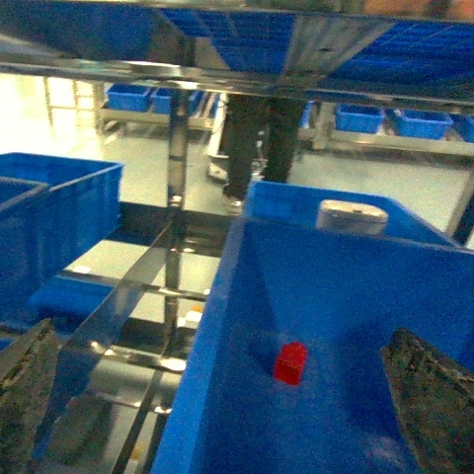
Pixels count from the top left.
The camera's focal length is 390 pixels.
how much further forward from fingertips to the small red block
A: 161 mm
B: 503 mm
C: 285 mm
C

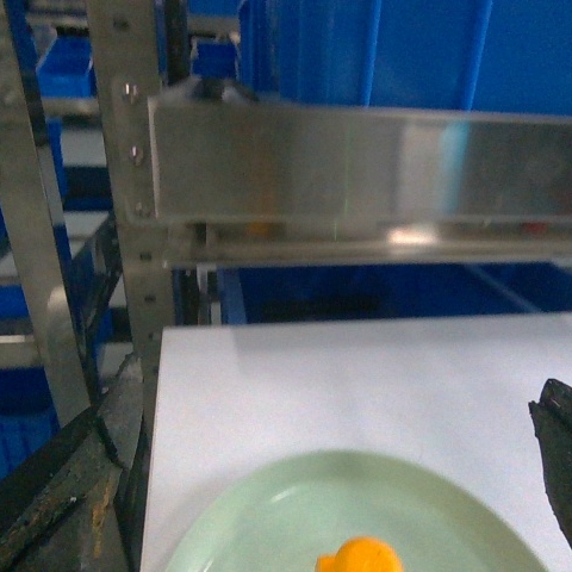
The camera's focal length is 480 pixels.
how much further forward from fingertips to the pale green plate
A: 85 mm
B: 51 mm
A

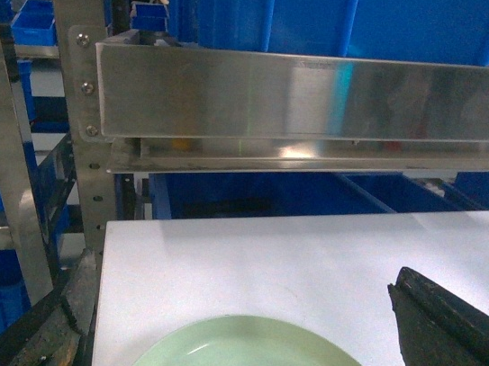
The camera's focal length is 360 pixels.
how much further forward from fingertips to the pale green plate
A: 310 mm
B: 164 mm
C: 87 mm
C

